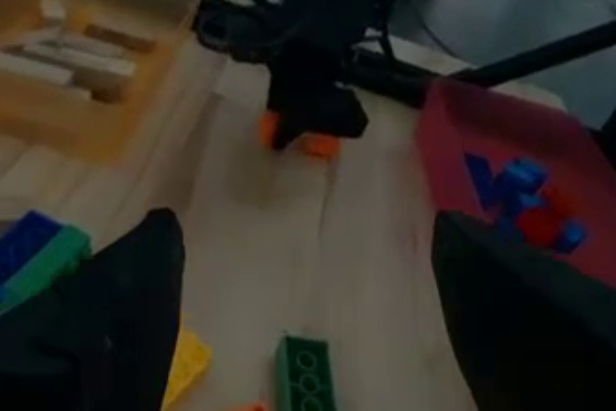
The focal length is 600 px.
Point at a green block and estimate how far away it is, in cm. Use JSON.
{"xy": [304, 391], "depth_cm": 36.9}
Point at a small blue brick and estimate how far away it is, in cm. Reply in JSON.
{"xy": [24, 237], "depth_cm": 39.8}
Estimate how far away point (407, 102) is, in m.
0.739
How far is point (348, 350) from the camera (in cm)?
43.1
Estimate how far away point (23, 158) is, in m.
0.490
